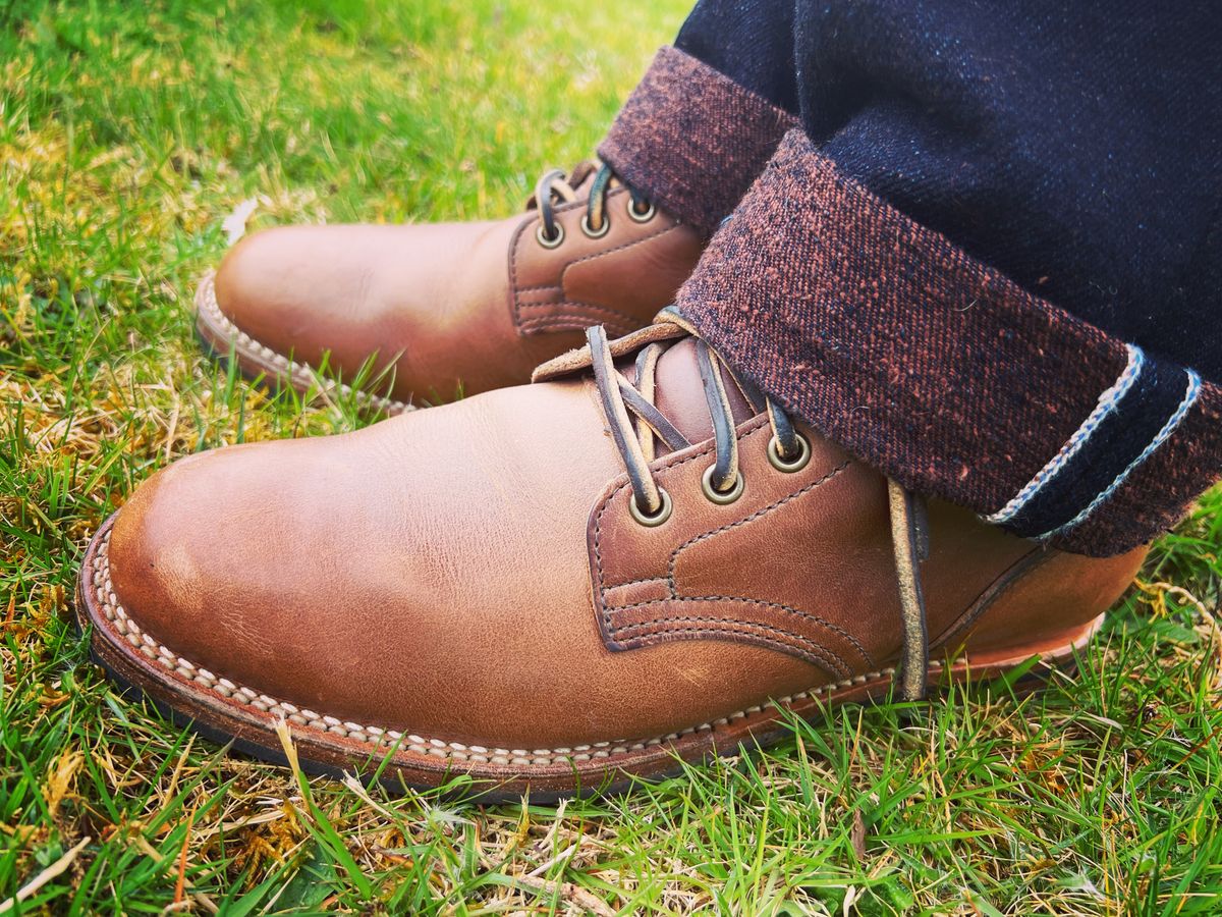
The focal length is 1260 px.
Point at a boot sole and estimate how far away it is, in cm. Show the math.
Pixel: (457, 758)
Edge pixels: (98, 662), (1073, 662)
Span in the image = 1073 - 98 = 975 px
Real span: about 26.5 cm
Depth = focal length * real span / span in the image = 1260 * 26.5 / 975 = 34.2 cm
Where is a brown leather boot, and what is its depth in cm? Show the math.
Pixel: (562, 579)
Edge pixels: (78, 593), (1142, 556)
Span in the image = sqrt((1142 - 78)^2 + (593 - 556)^2) = 1065 px
Real span: about 29.2 cm
Depth = focal length * real span / span in the image = 1260 * 29.2 / 1065 = 34.5 cm
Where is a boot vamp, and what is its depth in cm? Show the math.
Pixel: (422, 577)
Edge pixels: (118, 524), (823, 675)
Span in the image = sqrt((823 - 118)^2 + (675 - 524)^2) = 721 px
Real span: about 19.6 cm
Depth = focal length * real span / span in the image = 1260 * 19.6 / 721 = 34.3 cm
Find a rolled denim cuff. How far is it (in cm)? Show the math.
Pixel: (692, 139)
Edge pixels: (612, 123), (771, 153)
Span in the image = sqrt((771 - 612)^2 + (153 - 123)^2) = 162 px
Real span: about 5.8 cm
Depth = focal length * real span / span in the image = 1260 * 5.8 / 162 = 45.1 cm
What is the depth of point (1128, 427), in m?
0.313
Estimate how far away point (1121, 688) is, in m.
0.401
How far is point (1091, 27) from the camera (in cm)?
30.7
